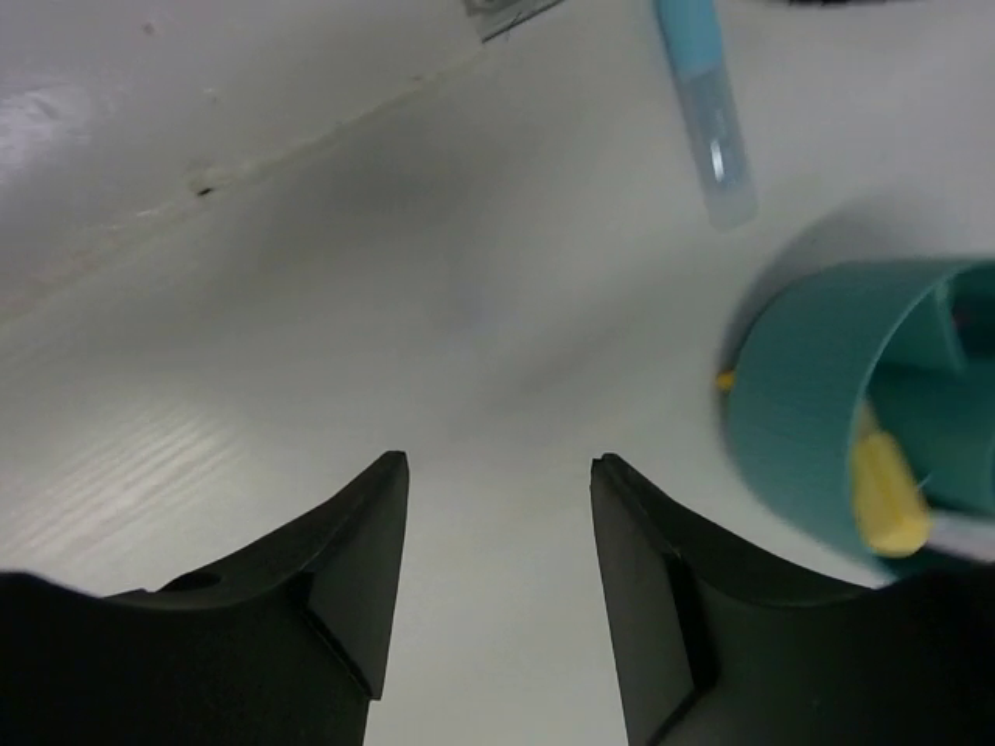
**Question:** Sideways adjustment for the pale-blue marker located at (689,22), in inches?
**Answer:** Roughly 3.3 in to the right for the pale-blue marker located at (689,22).

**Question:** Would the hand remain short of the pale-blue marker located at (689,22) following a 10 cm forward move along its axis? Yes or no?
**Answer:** yes

